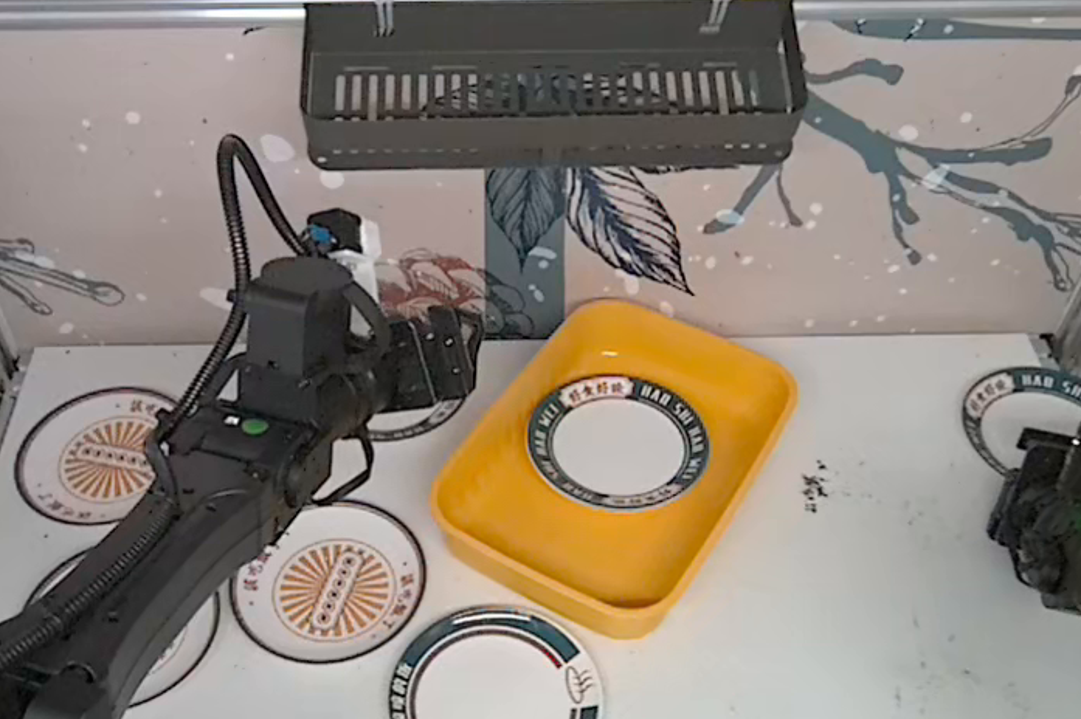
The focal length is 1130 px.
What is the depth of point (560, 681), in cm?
96.6
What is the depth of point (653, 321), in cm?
120.2
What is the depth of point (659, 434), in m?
1.130
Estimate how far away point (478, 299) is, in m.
1.229
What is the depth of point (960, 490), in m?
1.107
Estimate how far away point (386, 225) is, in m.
1.150
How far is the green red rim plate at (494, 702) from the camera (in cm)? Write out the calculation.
Real size: about 18.8 cm
Edge pixels: (382, 702), (605, 702)
Size in the image = 605 - 382 = 223 px
Depth = focal length * real size / size in the image = 1130 * 18.8 / 223 = 95.3 cm
